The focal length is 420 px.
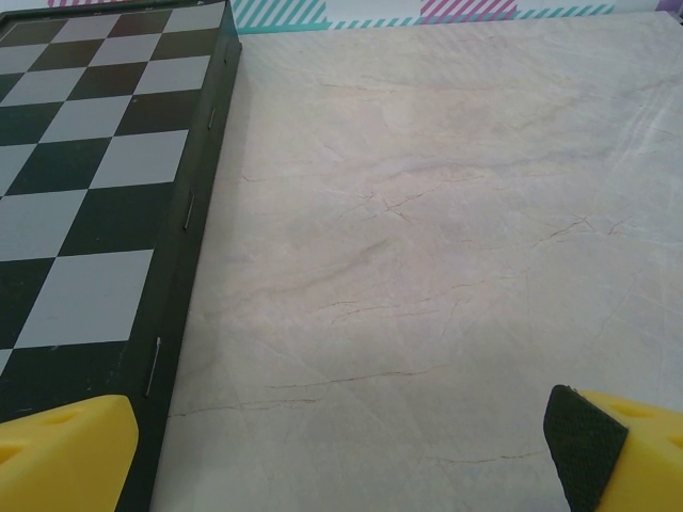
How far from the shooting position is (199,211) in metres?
0.215

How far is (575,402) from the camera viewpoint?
0.270 feet

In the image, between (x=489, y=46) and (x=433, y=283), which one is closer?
(x=433, y=283)

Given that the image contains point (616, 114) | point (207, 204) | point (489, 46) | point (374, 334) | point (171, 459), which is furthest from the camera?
point (489, 46)

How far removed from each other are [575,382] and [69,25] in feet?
1.278

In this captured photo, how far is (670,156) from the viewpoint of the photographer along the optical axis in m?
0.237

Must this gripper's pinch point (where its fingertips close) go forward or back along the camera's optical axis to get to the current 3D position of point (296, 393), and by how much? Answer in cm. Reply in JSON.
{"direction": "forward", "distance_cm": 7.3}

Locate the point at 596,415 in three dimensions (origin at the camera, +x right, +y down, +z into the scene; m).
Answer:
(0.048, 0.029, 0.076)

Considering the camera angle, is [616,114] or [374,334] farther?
[616,114]

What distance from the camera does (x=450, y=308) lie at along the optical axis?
0.185 m

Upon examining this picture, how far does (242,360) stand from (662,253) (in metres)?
0.199

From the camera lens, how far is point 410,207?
22.6 cm

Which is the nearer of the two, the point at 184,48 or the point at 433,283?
the point at 433,283

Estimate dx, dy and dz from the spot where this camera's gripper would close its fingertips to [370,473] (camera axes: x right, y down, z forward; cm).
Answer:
(1.1, 4.1, 5.3)

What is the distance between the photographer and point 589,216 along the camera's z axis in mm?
214

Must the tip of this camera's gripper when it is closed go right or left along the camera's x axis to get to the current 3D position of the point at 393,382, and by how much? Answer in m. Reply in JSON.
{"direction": "right", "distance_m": 0.021}

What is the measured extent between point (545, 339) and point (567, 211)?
7.9 cm

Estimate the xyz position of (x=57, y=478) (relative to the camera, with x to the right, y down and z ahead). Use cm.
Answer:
(-4.6, 3.6, 6.8)

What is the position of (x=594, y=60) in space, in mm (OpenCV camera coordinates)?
(192, -146, 308)

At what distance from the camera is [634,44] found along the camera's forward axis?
0.318m

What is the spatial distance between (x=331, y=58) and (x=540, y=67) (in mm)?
158

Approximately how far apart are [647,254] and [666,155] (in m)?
0.082

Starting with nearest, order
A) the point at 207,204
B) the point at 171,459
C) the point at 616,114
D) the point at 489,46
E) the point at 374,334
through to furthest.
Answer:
the point at 171,459
the point at 374,334
the point at 207,204
the point at 616,114
the point at 489,46

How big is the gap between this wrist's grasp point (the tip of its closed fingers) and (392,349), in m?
0.085

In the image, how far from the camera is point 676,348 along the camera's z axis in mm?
167

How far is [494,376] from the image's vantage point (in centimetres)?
16.5

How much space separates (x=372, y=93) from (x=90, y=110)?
0.179 meters
